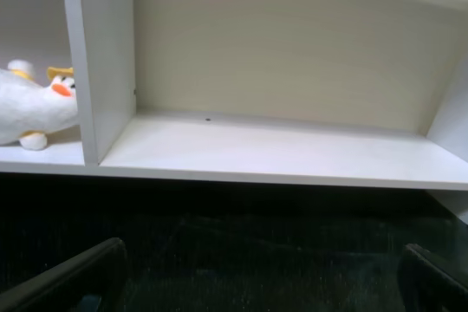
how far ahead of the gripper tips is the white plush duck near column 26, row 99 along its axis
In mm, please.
210 mm
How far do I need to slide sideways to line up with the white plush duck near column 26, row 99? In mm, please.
251 mm to the left
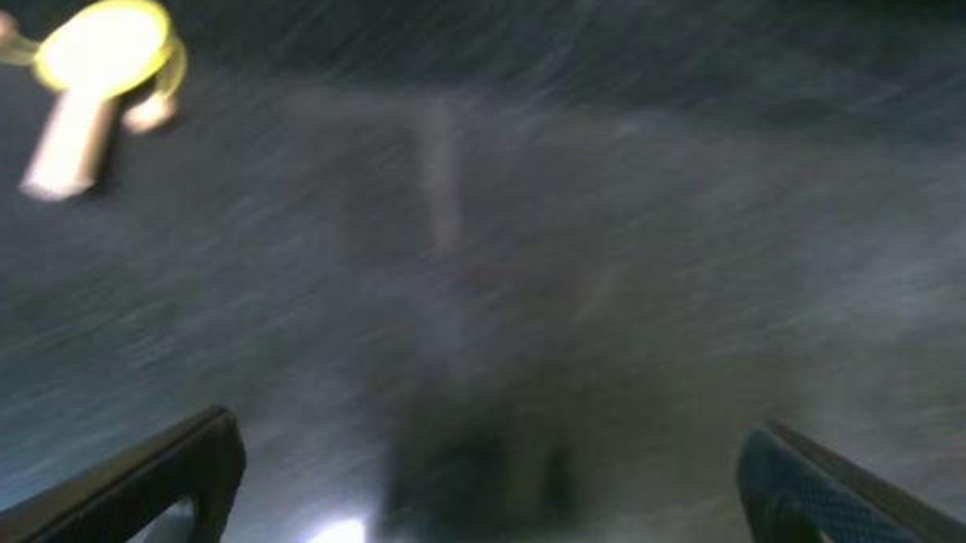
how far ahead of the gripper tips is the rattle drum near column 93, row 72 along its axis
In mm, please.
178 mm
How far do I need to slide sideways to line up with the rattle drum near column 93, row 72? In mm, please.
189 mm to the left
